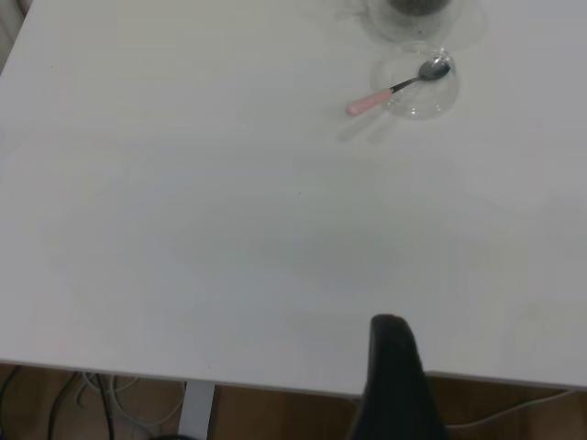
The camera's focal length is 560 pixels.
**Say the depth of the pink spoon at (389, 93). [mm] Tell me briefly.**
569 mm from the camera.

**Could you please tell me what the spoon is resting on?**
A small clear round dish

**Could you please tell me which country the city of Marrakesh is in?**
Marrakesh is in Morocco.

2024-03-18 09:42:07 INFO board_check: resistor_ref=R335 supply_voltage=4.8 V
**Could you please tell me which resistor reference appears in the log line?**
R335

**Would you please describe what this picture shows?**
A mostly bare white tabletop seen from above, with a pink-handled spoon on a clear dish near the top, a dark gripper part at the bottom edge, and cables on the brown floor below.

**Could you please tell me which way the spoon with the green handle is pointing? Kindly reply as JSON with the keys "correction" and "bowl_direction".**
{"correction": "The spoon's handle is pink, not green.", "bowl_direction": "toward the upper right"}

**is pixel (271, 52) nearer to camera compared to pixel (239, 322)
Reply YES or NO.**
NO

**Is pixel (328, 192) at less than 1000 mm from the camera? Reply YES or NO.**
YES

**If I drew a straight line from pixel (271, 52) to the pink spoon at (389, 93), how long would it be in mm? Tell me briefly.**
It's about 134 mm.

